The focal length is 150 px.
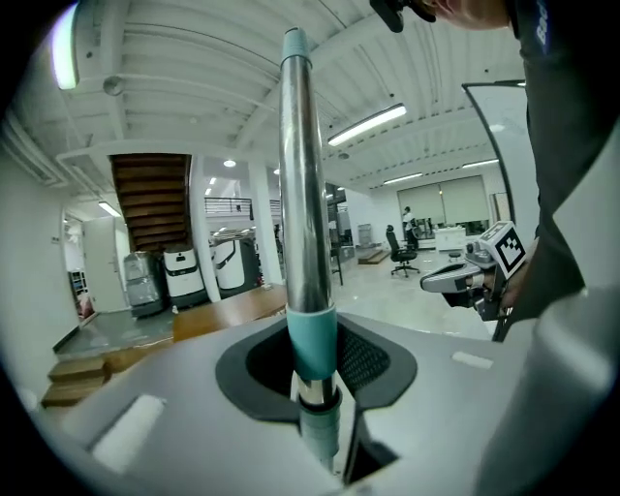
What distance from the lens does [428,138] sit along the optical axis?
2106mm

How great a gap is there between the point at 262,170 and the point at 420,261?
14.591 feet

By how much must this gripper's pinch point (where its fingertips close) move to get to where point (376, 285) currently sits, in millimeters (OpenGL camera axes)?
(1287, -808, -2637)

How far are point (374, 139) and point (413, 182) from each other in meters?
3.281

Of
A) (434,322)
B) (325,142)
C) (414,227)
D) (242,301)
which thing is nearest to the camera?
(242,301)

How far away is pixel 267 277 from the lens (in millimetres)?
2230

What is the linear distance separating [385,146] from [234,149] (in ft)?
9.444

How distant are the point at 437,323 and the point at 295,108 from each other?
83.17 inches

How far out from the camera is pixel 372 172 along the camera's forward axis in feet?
12.877

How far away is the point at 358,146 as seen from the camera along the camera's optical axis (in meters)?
2.444

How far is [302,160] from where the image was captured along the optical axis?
66 millimetres

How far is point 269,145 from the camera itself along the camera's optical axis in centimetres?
221.1

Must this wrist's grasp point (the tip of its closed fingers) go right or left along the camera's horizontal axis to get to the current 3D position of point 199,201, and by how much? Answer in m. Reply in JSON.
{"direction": "left", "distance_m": 1.651}

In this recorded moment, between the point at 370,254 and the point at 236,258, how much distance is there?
4393mm

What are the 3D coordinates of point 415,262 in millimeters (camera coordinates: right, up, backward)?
(2881, -542, -3580)

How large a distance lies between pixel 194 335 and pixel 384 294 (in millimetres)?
2593

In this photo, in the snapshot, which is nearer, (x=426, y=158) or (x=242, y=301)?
(x=242, y=301)

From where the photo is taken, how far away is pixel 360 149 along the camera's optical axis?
2448 mm

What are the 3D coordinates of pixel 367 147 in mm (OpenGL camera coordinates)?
(1036, 1782, -2353)

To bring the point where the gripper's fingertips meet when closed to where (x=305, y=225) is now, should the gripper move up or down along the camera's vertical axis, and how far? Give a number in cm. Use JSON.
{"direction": "up", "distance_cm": 6.1}

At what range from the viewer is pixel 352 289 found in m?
2.783

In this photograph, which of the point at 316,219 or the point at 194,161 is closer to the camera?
the point at 316,219

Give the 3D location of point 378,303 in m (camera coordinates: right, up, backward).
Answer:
(1.015, -0.939, -2.036)

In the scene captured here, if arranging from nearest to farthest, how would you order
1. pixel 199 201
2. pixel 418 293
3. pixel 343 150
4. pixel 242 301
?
pixel 242 301, pixel 199 201, pixel 418 293, pixel 343 150

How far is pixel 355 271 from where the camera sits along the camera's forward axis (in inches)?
153.53

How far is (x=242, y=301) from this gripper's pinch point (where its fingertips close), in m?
1.212

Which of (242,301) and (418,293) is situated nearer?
(242,301)
